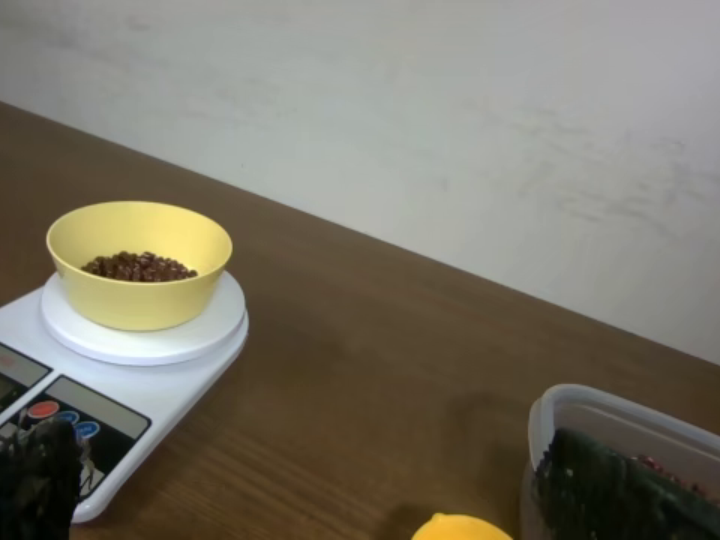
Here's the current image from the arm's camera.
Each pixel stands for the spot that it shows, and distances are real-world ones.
pixel (413, 279) → pixel (458, 158) length: 0.15 m
camera depth of pixel (458, 158): 0.58 m
line length pixel (242, 200) to pixel (36, 146): 0.29 m
